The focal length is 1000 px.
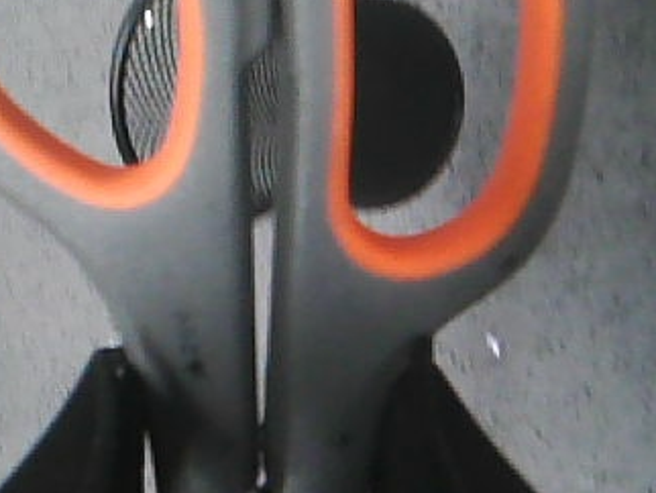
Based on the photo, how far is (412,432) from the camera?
0.320 ft

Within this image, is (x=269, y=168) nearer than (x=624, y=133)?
Yes

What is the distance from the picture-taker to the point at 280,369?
11.0cm

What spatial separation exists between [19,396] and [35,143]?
430 millimetres

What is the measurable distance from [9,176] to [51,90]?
407 millimetres

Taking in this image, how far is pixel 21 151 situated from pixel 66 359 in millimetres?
402

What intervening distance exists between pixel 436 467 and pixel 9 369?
1.485ft

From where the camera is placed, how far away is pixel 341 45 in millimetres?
99

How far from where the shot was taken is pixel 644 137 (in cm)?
33.2

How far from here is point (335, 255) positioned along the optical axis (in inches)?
4.13

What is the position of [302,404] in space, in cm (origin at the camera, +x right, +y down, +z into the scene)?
(-0.3, 1.7, 11.0)

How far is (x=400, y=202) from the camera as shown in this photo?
0.371 metres

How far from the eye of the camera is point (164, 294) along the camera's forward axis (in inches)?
4.15

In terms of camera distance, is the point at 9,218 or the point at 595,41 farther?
the point at 9,218

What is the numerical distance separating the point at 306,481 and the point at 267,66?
45 millimetres

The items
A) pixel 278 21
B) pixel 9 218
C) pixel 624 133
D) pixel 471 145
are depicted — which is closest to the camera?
pixel 278 21

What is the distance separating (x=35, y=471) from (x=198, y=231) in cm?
2.9

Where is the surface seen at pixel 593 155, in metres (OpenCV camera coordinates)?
(0.089, -0.031, 0.341)

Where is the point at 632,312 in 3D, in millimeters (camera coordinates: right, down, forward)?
(98, 21, 337)

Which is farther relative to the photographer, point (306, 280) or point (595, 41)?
point (595, 41)

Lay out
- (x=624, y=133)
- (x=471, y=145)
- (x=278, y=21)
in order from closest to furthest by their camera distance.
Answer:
(x=278, y=21) < (x=624, y=133) < (x=471, y=145)

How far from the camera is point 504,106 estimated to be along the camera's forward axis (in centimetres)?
35.3

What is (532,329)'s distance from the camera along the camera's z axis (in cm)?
35.6
